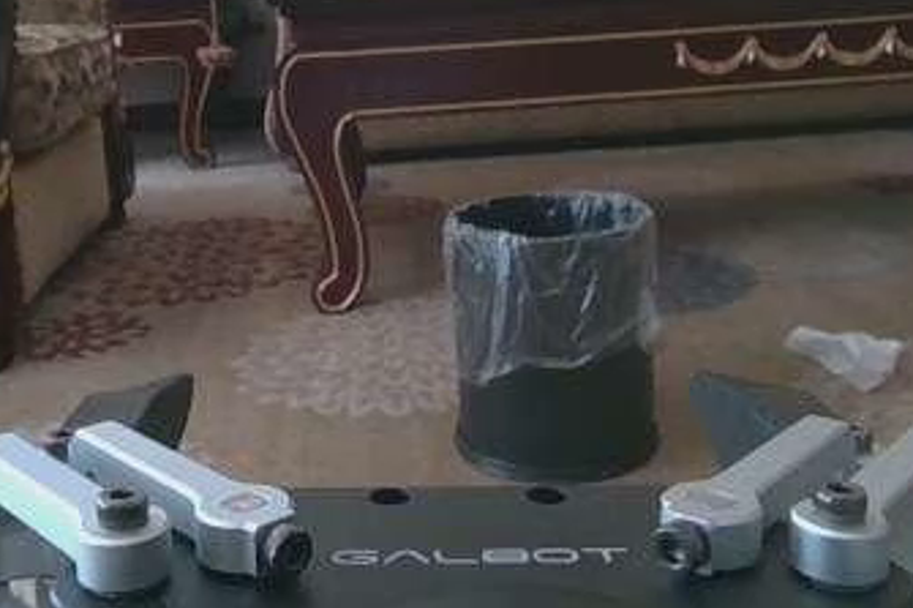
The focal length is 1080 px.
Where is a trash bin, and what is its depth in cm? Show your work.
Location: (551, 271)
Edge pixels: (457, 339), (653, 336)
Apparent size = sqrt((653 - 457)^2 + (339 - 336)^2) = 196 px
Real size: about 20.1 cm
Depth = focal length * real size / apparent size = 1080 * 20.1 / 196 = 110.8 cm
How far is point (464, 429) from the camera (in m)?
1.172
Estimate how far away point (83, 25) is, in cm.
209.3
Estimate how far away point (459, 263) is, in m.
1.125
